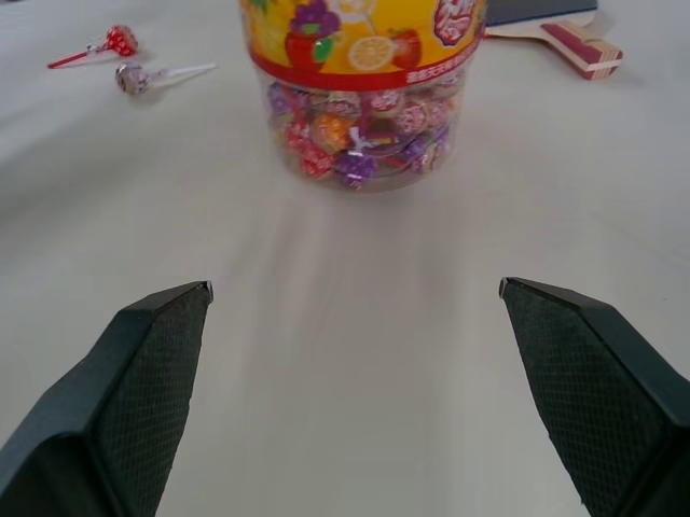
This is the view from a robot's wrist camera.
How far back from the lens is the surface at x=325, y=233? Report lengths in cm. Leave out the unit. 27.0
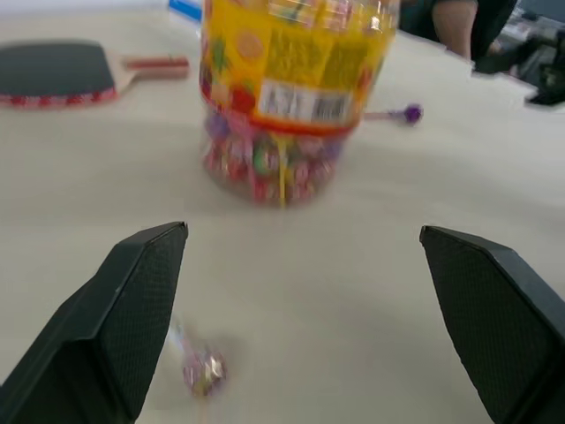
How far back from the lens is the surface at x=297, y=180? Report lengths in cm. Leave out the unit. 28.3
